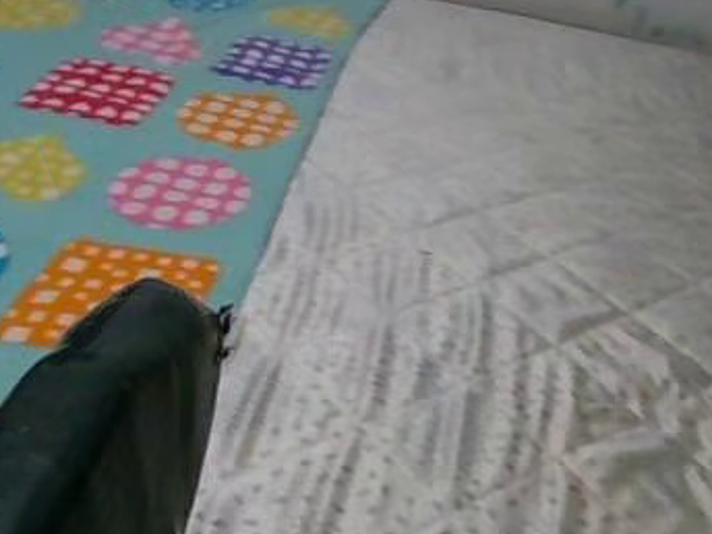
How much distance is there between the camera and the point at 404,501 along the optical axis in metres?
0.532

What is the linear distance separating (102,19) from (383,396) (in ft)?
2.392

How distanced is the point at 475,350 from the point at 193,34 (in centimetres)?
65.7

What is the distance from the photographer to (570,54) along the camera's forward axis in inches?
49.57

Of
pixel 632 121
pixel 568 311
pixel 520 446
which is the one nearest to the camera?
pixel 520 446

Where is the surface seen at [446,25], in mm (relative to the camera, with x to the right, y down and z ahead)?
(139, -365, 1289)

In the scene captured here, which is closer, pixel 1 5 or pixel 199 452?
pixel 199 452

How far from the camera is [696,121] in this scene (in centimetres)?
110.9

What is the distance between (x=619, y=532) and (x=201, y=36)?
83.6 cm

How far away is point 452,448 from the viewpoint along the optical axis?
573mm

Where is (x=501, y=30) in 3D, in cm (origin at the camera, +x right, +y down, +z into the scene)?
(22.8, -36.6, 130.5)

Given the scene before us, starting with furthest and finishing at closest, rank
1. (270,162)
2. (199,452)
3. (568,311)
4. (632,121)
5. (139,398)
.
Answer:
1. (632,121)
2. (270,162)
3. (568,311)
4. (199,452)
5. (139,398)

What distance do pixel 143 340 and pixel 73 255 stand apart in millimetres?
673

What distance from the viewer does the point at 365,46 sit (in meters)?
1.173

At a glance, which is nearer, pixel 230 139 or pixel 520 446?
pixel 520 446

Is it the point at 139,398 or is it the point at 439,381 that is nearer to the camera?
the point at 139,398

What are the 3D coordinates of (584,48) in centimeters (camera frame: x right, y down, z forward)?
(35.6, -33.8, 129.4)

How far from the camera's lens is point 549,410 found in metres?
0.613

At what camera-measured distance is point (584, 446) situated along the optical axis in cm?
58.6

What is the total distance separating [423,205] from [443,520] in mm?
385

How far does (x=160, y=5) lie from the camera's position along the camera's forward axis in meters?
1.179

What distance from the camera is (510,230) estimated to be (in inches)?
32.23

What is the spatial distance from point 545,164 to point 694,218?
17.4 centimetres
